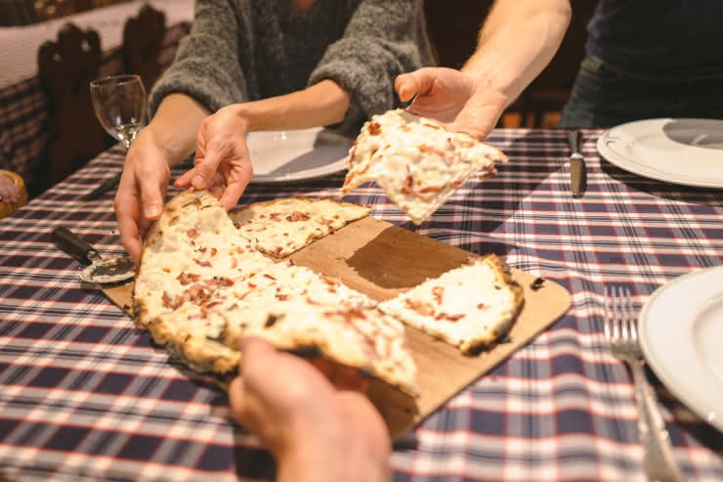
- What's the wine glass's width?
[a] 2.7 inches
[b] 0.9 inches
[c] 1.5 inches
- a
- Measure the straight-line distance from the flatbread pizza at 415,161 to the wine glass at 119,106.
[a] 10.9 inches
[b] 17.0 inches
[c] 26.6 inches
- b
- Let's figure out how wide the dinner knife is.
- 0.8 inches
- Do you know how wide the flatbread pizza at 415,161 is?
[a] 1.2 inches
[b] 4.4 inches
[c] 8.6 inches
[d] 2.3 inches
- b
